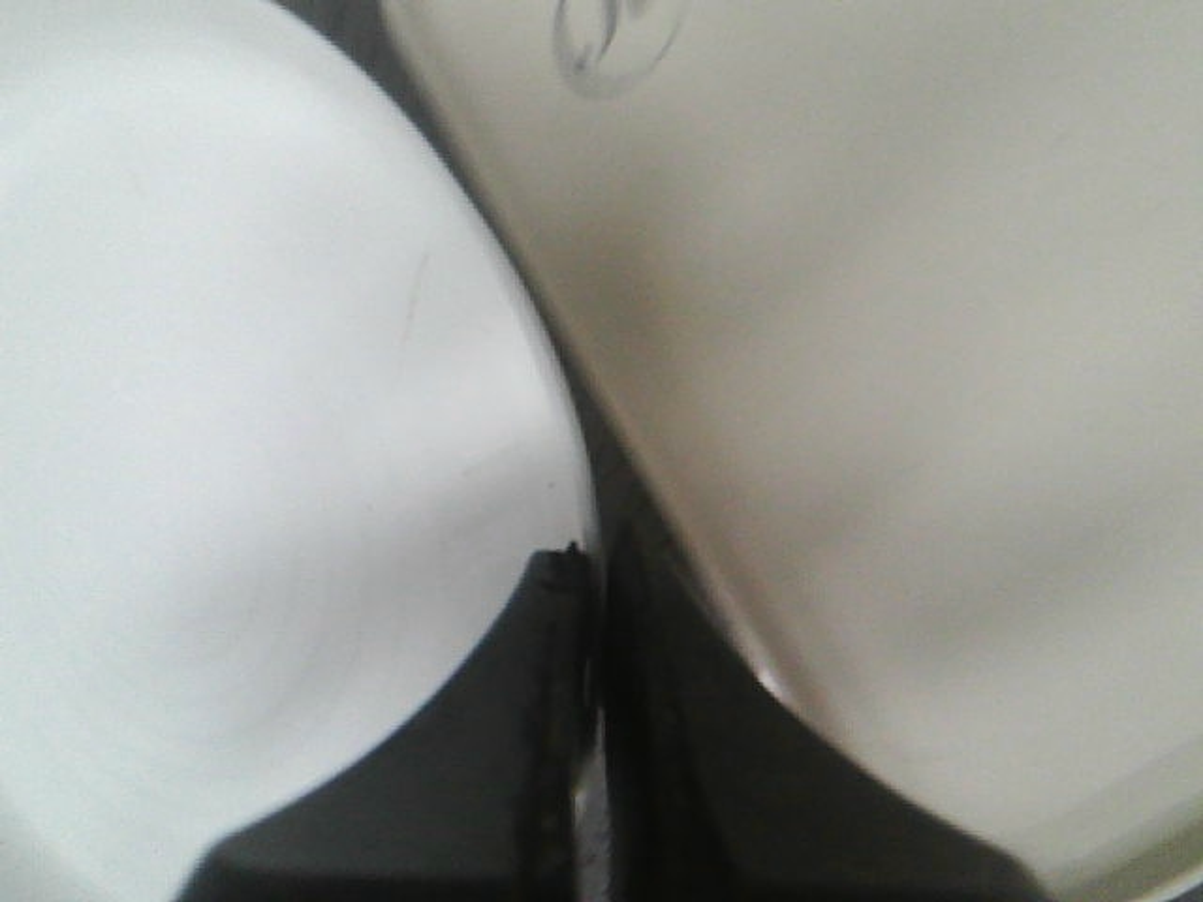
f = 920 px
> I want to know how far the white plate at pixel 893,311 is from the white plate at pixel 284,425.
12.5 cm
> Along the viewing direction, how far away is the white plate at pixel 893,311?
19.7 cm
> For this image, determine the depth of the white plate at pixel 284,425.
15.0 cm
